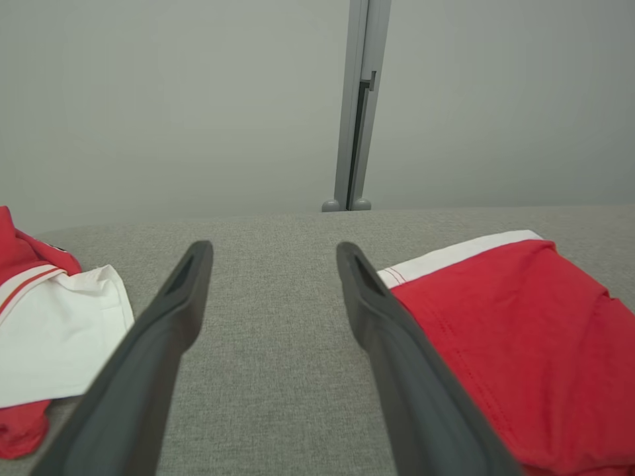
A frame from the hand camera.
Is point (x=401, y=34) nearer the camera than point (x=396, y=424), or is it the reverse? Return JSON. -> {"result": "point (x=396, y=424)"}
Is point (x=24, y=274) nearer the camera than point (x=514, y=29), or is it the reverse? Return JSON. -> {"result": "point (x=24, y=274)"}
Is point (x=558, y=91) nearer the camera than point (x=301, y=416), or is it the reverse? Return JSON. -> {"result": "point (x=301, y=416)"}
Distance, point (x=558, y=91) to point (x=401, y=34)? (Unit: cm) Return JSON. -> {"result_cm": 34.3}
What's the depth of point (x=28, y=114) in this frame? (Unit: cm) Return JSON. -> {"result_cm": 53.1}
